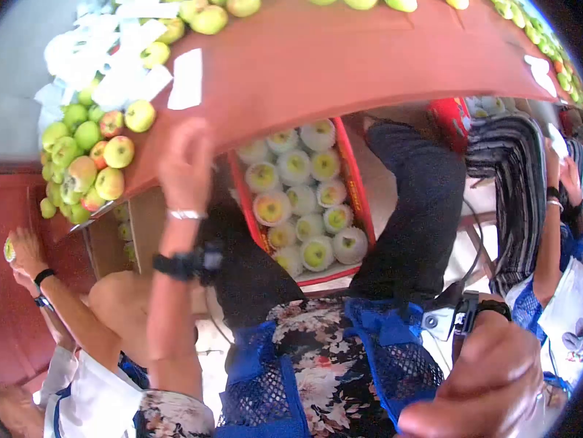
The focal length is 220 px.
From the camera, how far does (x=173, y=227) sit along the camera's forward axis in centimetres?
23.4

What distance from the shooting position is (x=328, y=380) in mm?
187

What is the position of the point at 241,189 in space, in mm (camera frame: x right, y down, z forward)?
(-114, -68, 502)

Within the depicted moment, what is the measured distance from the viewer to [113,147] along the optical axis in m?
0.289

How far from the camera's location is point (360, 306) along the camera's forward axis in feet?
1.046

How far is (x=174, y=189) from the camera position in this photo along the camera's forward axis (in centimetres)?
23.3

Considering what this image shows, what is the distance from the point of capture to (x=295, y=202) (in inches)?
21.75

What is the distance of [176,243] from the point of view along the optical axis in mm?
236

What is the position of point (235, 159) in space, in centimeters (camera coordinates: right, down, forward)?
(-12.9, -13.9, 49.9)

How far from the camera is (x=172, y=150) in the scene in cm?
22.7

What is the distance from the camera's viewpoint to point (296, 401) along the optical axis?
170 mm

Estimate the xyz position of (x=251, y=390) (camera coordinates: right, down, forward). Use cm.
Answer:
(-4.2, 19.7, 19.9)
